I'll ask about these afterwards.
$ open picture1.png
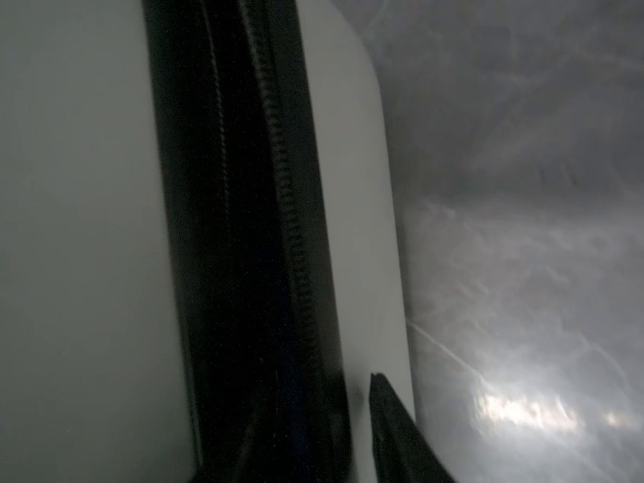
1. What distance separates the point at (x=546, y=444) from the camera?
137 mm.
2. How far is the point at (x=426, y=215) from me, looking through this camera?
150 mm.
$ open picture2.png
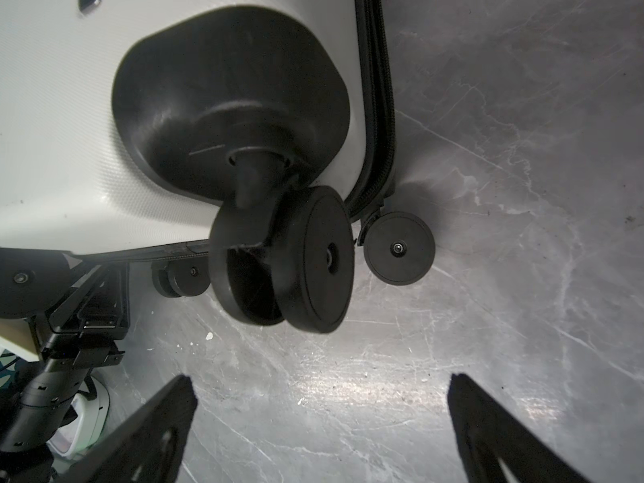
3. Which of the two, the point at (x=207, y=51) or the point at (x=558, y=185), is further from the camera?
The point at (x=558, y=185).
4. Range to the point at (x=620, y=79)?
200 mm.
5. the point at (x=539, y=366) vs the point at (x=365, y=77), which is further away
The point at (x=539, y=366).
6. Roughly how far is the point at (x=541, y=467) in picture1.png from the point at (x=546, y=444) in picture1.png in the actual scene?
13 mm.
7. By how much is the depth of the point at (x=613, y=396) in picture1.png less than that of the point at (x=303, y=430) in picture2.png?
184 mm.
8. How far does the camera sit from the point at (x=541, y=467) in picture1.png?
140 mm.
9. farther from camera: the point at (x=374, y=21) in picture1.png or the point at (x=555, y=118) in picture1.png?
The point at (x=374, y=21) in picture1.png.
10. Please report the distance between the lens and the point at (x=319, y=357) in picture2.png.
297 mm.
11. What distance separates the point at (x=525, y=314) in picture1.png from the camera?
132 mm.
